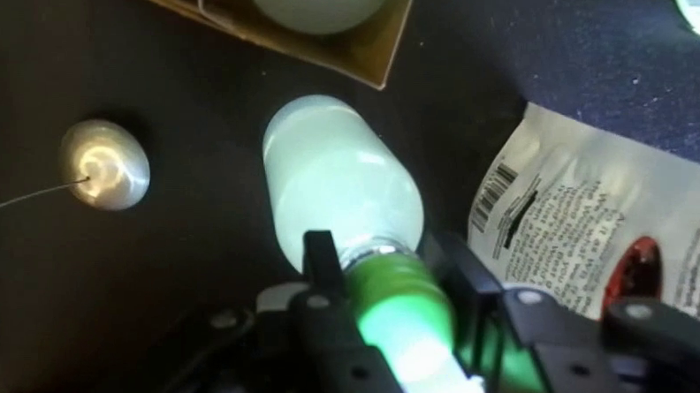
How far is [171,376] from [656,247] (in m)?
0.146

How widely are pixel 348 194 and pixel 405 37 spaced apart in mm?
126

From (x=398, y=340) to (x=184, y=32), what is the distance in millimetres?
187

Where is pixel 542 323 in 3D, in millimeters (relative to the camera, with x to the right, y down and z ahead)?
(35, 24, 125)

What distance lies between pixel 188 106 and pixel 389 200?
129mm

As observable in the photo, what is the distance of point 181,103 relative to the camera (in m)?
0.286

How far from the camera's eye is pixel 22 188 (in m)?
0.285

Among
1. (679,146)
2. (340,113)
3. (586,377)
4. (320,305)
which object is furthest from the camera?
(679,146)

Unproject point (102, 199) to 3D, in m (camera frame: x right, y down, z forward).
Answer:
(-0.106, 0.001, 0.267)

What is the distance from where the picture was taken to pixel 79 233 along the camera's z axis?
29.6 cm

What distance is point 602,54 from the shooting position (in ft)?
1.038

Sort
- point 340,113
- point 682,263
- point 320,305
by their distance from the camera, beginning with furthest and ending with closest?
point 340,113 → point 682,263 → point 320,305

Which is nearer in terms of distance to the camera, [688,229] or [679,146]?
[688,229]

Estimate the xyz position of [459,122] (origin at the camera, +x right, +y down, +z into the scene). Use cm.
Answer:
(5.0, -3.5, 31.4)

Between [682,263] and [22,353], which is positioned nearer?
[682,263]

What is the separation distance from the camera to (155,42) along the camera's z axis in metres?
0.276

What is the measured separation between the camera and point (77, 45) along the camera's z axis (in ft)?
0.886

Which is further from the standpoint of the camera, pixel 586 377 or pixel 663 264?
pixel 663 264

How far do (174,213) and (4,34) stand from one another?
108 millimetres

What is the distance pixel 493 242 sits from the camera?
29.3 centimetres

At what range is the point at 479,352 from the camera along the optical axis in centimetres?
14.3

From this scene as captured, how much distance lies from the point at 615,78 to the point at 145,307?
9.87 inches

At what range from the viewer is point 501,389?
0.426 feet
